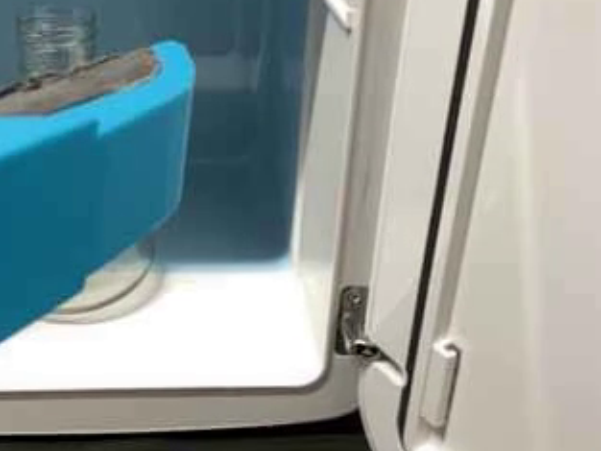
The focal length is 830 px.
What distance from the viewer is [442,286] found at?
11.84 inches

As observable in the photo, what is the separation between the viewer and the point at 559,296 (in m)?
0.265

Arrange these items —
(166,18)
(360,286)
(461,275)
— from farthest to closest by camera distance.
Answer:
1. (166,18)
2. (360,286)
3. (461,275)

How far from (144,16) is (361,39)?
23.1cm

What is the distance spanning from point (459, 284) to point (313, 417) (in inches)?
4.61

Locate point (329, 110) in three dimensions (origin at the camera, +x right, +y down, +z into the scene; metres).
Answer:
(0.012, -0.047, 0.343)

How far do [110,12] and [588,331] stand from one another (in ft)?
1.095

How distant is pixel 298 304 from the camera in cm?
41.3

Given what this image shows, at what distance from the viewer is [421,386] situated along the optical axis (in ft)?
1.063

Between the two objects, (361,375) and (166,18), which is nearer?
(361,375)

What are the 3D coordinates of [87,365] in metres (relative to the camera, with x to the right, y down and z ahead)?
(-0.096, 0.063, 0.373)

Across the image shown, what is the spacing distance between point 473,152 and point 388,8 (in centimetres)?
5.8

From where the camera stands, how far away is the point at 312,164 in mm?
384

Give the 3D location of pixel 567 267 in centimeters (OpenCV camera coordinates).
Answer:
(7.7, 1.2, 26.0)

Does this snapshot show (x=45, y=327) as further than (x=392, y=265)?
Yes

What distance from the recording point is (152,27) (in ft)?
1.613

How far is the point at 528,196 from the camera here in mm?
265

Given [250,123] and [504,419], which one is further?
[250,123]

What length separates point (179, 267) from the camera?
1.452 feet

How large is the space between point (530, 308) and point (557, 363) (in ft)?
0.058

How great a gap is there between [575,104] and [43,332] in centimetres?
25.9

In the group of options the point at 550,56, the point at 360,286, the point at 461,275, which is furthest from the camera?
the point at 360,286

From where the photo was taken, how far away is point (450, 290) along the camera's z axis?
30.3cm
